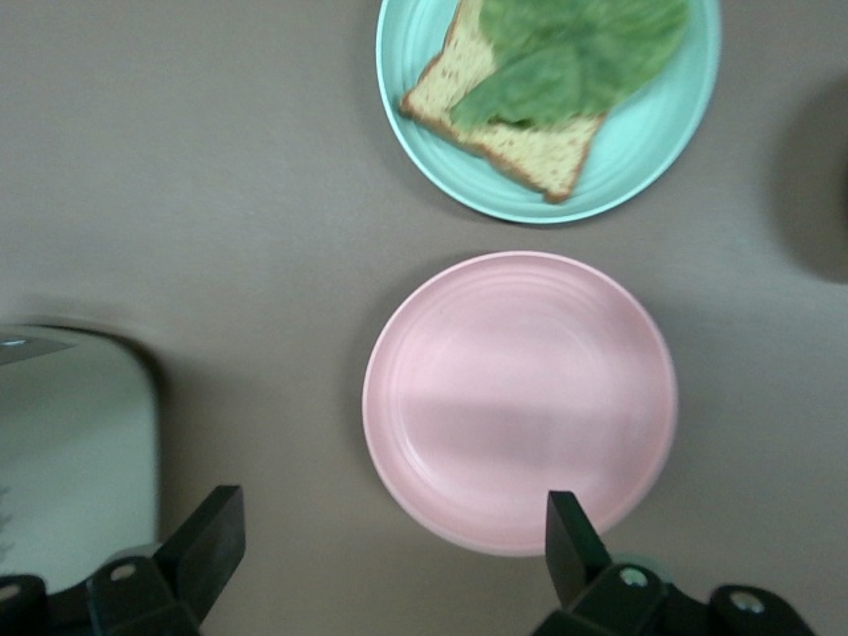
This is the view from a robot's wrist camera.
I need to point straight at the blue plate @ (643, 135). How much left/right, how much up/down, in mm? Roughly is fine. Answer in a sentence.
You'd go 143 mm right and 164 mm up.
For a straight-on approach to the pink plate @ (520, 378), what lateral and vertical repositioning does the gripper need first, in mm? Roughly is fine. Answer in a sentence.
Shift 72 mm right and 9 mm up.
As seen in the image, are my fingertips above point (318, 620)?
Yes.
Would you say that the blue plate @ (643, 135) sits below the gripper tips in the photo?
No.
